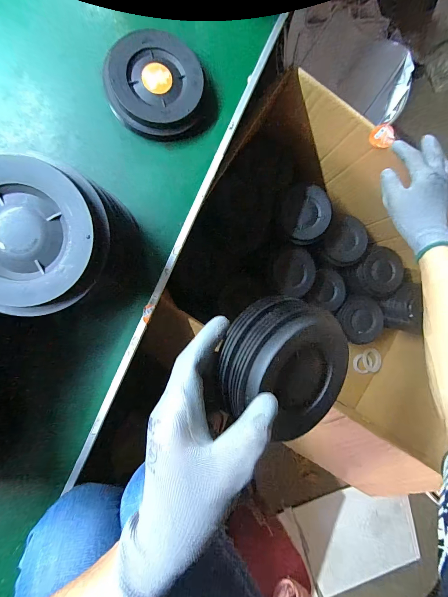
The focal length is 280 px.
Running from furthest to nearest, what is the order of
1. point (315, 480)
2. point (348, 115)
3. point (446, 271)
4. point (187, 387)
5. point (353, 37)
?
point (315, 480) > point (353, 37) > point (348, 115) > point (446, 271) > point (187, 387)

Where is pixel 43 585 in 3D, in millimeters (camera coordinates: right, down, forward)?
(-153, 243, 242)

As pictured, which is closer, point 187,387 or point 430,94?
point 187,387

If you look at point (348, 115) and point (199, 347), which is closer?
point (199, 347)

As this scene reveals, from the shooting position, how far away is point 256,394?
20.9cm

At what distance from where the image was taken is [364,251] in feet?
2.27

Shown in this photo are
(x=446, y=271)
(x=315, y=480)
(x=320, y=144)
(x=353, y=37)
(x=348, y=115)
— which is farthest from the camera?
(x=315, y=480)

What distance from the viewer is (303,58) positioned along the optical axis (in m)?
0.82

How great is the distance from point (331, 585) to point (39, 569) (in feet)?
4.59

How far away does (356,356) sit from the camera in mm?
820

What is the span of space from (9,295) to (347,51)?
41.83 inches

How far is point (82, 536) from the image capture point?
26.5cm

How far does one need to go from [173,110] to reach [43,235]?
0.24 metres

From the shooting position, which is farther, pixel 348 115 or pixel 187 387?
pixel 348 115

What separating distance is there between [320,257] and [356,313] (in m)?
0.19

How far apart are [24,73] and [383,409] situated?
1.07 m

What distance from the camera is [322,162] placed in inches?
23.05

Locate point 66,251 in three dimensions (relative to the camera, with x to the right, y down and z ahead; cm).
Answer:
(-11.8, -3.5, 21.4)

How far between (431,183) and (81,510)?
56.6cm

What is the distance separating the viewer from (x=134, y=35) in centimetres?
33.4

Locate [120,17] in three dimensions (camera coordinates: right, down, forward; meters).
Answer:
(-0.131, -0.354, 0.360)

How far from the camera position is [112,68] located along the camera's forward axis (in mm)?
331

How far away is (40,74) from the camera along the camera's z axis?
346mm
